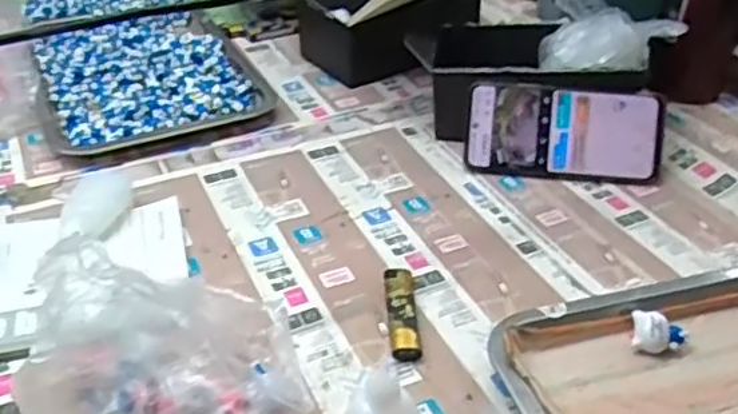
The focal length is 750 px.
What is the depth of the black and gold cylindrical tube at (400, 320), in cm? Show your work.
Edge pixels: (398, 268), (407, 362)
True span across the view ≈ 6.5 cm
Span in the image = sqrt((407 - 398)^2 + (362 - 268)^2) = 94 px
Distance = focal length * true span / span in the image = 750 * 6.5 / 94 = 51.9 cm
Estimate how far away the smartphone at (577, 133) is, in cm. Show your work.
Edge pixels: (467, 125), (662, 142)
True span across the view ≈ 17.1 cm
Span in the image = sqrt((662 - 467)^2 + (142 - 125)^2) = 196 px
Distance = focal length * true span / span in the image = 750 * 17.1 / 196 = 65.4 cm
